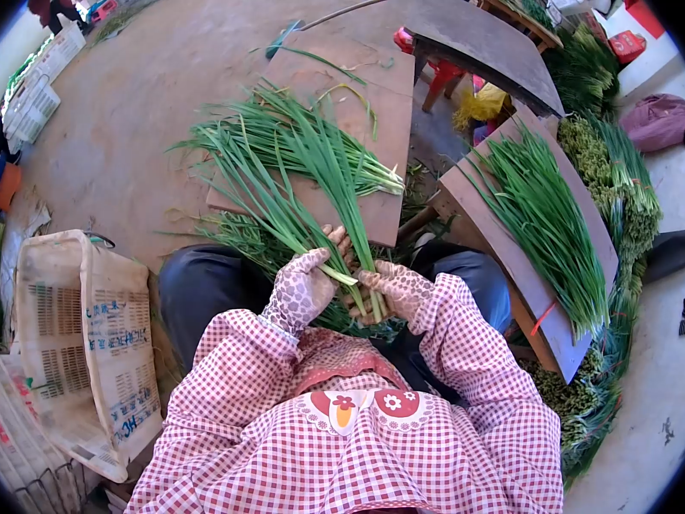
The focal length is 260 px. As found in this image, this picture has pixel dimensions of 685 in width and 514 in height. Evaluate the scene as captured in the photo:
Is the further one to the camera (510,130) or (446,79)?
(446,79)

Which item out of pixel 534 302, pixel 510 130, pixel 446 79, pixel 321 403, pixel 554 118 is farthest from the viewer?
pixel 554 118

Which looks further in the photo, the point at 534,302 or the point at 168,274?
the point at 534,302

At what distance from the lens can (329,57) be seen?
507 millimetres

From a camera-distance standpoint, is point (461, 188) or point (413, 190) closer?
point (461, 188)

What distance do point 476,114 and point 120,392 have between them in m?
1.572

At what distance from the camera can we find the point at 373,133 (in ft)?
1.573

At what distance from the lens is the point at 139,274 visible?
0.645 metres

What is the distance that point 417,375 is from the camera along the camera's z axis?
36.5 centimetres

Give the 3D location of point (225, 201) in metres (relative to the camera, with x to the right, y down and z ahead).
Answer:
(-0.201, -0.097, 0.415)

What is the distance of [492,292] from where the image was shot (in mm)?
362

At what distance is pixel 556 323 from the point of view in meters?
0.417

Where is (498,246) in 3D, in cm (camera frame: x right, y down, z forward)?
(28.9, -2.0, 42.5)

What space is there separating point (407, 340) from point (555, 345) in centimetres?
36.4

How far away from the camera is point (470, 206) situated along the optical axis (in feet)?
1.417

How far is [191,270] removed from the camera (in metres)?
0.316

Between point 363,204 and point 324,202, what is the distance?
67 millimetres

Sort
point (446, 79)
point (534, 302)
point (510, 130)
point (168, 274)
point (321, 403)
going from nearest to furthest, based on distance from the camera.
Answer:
1. point (321, 403)
2. point (168, 274)
3. point (534, 302)
4. point (510, 130)
5. point (446, 79)

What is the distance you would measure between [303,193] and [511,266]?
0.409m

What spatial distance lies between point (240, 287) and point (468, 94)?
116.0 cm

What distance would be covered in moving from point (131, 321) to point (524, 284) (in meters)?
0.989

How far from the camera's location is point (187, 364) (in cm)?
30.1

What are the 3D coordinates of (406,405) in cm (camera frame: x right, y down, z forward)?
(7.4, 16.9, 25.9)
